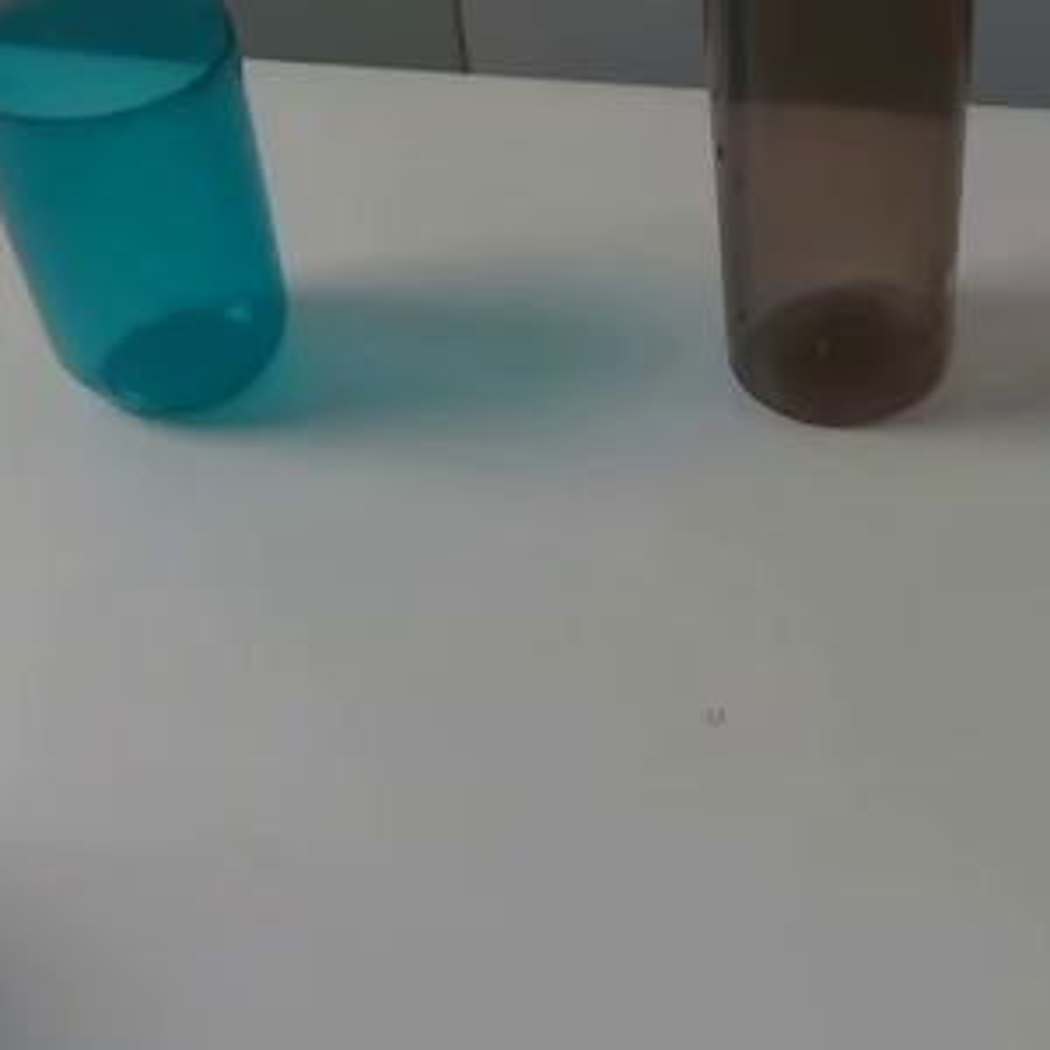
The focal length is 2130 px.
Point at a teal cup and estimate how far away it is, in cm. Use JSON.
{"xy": [120, 194], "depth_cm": 52.0}
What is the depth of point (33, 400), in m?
0.573
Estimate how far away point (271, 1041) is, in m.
0.433
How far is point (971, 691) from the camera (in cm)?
49.8
